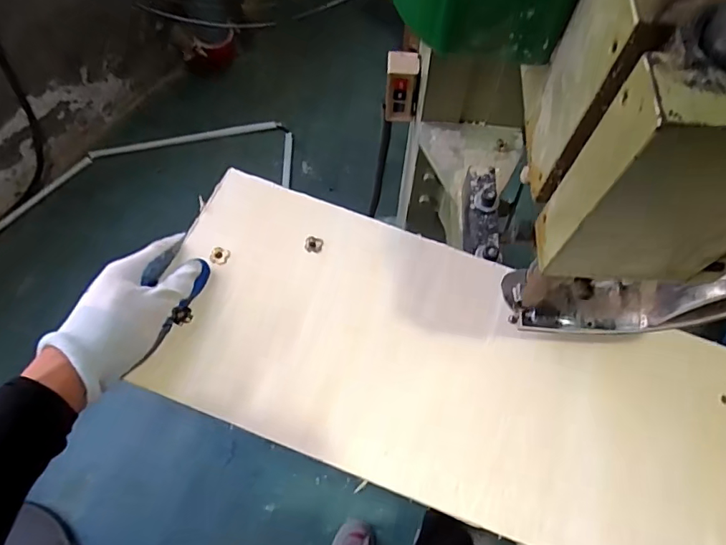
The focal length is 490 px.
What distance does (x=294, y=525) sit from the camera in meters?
1.261

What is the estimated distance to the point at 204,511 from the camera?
1.292 meters

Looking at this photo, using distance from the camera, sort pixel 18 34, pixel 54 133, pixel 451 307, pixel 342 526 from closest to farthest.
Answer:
pixel 451 307 < pixel 342 526 < pixel 18 34 < pixel 54 133

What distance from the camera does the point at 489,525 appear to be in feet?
1.229

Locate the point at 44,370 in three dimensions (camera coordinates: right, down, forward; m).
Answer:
(-0.223, 0.069, 0.359)

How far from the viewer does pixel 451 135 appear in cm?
72.9

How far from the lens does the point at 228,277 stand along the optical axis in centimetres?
45.6

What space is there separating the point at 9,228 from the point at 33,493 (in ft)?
2.789

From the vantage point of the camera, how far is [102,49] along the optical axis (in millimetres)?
1633

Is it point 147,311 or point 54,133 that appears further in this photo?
point 54,133

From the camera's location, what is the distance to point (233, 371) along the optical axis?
41.9 centimetres

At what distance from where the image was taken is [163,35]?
1782 millimetres

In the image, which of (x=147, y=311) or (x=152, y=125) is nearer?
(x=147, y=311)

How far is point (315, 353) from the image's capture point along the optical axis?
43.0 cm

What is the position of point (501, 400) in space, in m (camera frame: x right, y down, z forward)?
(0.117, 0.108, 0.405)

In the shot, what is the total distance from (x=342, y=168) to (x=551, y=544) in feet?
4.883

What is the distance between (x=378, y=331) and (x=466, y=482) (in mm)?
145

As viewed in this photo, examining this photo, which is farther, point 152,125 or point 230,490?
point 152,125

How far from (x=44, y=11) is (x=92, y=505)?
1349mm

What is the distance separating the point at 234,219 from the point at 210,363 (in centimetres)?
14.1

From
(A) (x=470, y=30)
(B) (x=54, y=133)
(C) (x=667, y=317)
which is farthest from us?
(B) (x=54, y=133)

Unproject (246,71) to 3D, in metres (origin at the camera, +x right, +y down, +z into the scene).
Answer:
(-0.420, -0.730, 1.802)

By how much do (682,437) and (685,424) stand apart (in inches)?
0.43
